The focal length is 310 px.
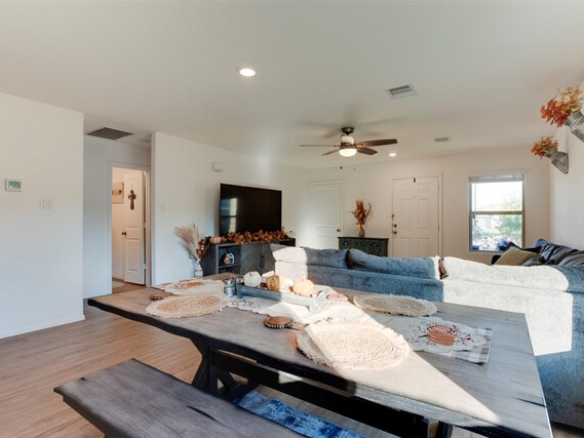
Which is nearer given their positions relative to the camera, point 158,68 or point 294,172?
point 158,68

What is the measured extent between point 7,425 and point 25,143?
8.81 feet

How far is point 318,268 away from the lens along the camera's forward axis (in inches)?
102

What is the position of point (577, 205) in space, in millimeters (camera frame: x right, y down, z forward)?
(2718, -127, 2830)

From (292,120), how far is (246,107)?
646 mm

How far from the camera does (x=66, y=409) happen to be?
1.97 meters

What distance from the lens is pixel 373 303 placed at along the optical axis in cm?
152

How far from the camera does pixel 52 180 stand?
3.46 m

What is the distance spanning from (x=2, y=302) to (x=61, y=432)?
2.09m

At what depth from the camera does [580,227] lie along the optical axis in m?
2.71

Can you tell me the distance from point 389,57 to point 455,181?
403cm

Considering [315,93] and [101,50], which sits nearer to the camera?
[101,50]

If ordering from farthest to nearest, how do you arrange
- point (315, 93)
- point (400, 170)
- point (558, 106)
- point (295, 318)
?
point (400, 170), point (315, 93), point (558, 106), point (295, 318)

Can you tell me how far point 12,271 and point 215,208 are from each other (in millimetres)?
2647

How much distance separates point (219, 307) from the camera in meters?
1.51

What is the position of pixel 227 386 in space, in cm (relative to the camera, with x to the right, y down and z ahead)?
(-43, 112, 208)

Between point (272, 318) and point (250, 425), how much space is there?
15.2 inches

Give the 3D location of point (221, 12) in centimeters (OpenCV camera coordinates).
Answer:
(-42, -124, 186)

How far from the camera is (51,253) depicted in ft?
11.3

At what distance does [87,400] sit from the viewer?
1.22 m

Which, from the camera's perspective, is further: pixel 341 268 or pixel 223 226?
pixel 223 226

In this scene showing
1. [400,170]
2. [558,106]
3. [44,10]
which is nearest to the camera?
[44,10]

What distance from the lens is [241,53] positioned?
229cm
